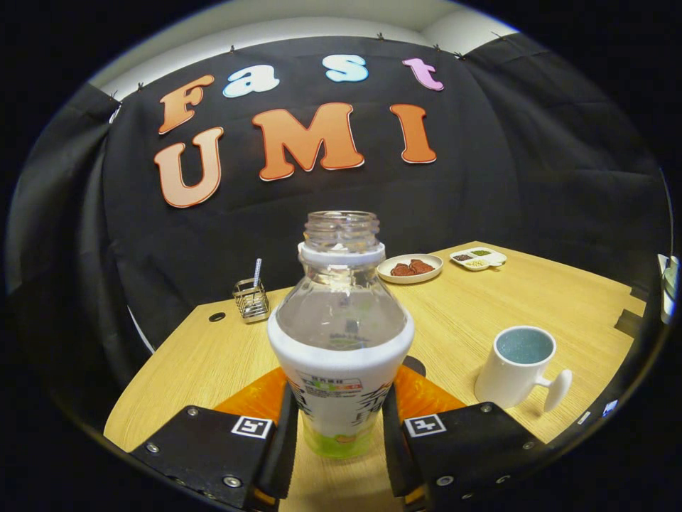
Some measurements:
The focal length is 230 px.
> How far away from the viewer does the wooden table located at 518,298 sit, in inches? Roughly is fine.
16 inches.
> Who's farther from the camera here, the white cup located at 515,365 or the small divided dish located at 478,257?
The small divided dish.
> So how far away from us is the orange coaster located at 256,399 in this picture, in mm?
86 millimetres.
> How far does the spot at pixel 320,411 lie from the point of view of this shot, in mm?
88 millimetres.
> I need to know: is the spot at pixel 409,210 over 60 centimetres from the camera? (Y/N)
Y.
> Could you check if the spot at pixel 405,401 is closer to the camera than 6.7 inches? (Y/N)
Y.
